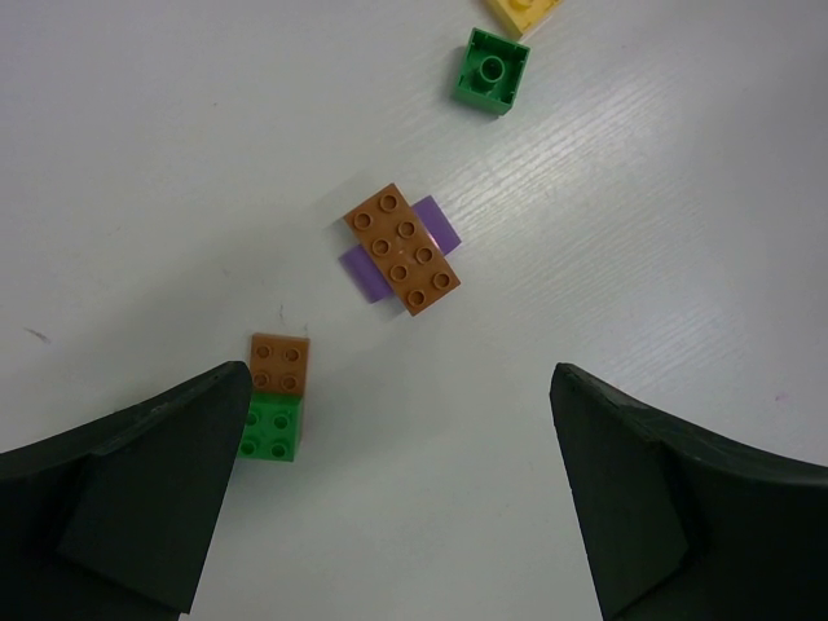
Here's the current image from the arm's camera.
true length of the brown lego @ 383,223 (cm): 6.2
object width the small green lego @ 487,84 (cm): 3.3
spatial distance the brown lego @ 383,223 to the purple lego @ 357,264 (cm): 3.1
